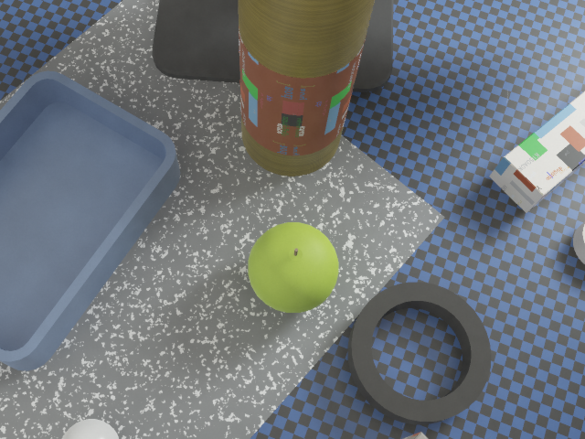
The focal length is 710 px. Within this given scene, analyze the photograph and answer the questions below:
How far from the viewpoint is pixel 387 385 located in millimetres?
533

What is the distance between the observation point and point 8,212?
0.586 metres

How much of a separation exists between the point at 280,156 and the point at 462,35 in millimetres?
232

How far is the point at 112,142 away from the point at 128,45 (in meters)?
0.103

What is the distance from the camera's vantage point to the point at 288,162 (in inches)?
23.23

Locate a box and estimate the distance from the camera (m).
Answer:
(579, 129), 0.604 m

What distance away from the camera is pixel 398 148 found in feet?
2.076

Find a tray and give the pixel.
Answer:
(32,219)

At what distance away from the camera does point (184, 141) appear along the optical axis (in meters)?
0.622

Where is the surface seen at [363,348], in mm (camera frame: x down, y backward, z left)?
(98, -542, -54)

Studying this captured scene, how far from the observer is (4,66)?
2.108ft

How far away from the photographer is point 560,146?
59.7 cm

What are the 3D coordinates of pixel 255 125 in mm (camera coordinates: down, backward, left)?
(-74, -558, 29)

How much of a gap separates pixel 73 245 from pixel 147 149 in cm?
10.4

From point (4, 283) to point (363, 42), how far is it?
338mm

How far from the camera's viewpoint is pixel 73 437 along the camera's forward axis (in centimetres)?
49.0

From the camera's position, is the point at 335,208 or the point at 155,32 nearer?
the point at 335,208
